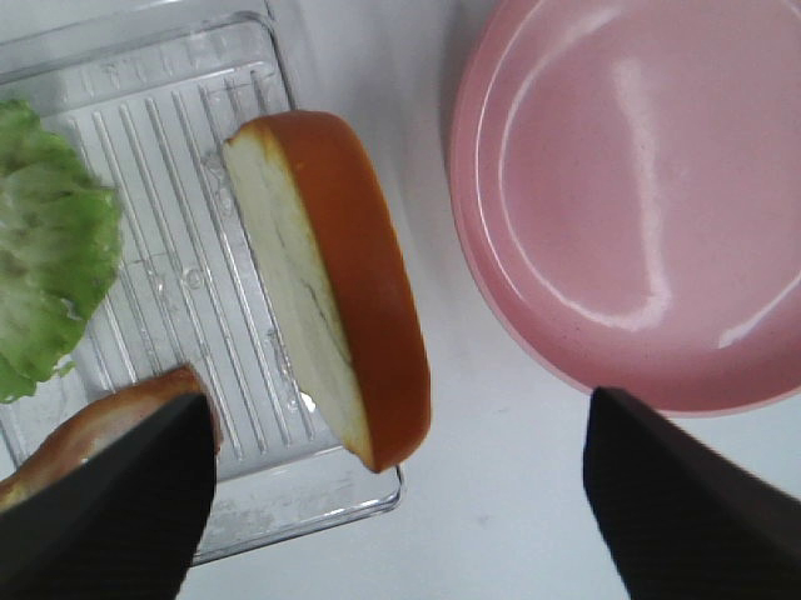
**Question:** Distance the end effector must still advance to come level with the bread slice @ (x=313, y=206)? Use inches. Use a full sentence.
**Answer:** To be level with the bread slice @ (x=313, y=206), the gripper must still advance 1.1 inches.

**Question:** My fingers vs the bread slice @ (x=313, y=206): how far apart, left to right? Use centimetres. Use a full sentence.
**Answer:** Relative to the jaws, the side-to-side position of the bread slice @ (x=313, y=206) is 1.8 centimetres left.

